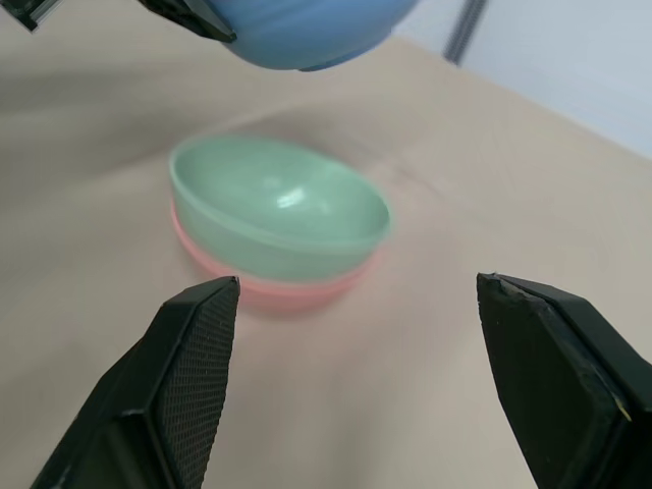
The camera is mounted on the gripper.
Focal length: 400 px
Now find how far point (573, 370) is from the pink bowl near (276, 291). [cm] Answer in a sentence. Measured in 3D, the distance from the pink bowl near (276, 291) to point (573, 370) is 18.6 centimetres.
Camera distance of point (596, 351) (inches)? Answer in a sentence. The z-distance from the camera to point (596, 351) is 2.5 inches.
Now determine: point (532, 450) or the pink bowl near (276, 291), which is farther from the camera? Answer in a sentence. Comparing how far point (532, 450) and the pink bowl near (276, 291) are from the camera, the farther is the pink bowl near (276, 291).
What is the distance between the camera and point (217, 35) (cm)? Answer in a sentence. Looking through the camera, point (217, 35) is about 20.7 centimetres away.
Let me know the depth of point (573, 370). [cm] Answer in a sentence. The z-distance from the camera to point (573, 370) is 6.2 centimetres.
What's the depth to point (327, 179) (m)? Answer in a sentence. Seen from the camera, point (327, 179) lies at a depth of 0.305 metres.
